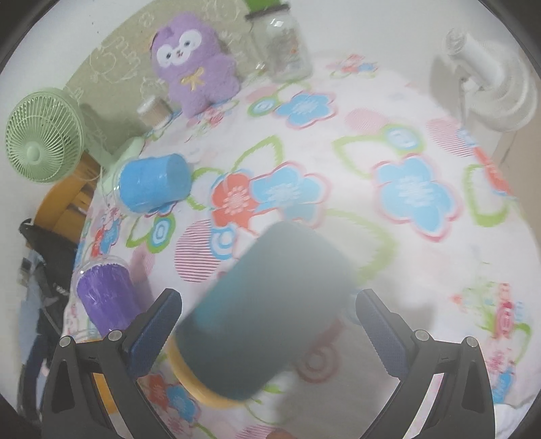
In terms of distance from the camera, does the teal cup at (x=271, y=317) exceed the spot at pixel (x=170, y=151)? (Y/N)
N.
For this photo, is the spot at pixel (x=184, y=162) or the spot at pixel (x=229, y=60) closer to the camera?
The spot at pixel (x=184, y=162).
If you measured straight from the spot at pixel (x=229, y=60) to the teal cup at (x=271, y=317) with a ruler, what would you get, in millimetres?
About 398 millimetres.
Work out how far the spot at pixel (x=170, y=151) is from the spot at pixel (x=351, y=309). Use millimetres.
About 340 millimetres.
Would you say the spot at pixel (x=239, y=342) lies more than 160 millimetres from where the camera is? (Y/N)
N.
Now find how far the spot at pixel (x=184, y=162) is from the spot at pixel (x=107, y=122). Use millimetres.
About 407 millimetres.
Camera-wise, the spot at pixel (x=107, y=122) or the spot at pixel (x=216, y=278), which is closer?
The spot at pixel (x=216, y=278).
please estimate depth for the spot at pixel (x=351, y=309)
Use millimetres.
About 121 millimetres.
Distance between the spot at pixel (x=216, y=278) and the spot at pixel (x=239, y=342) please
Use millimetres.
About 87 millimetres.
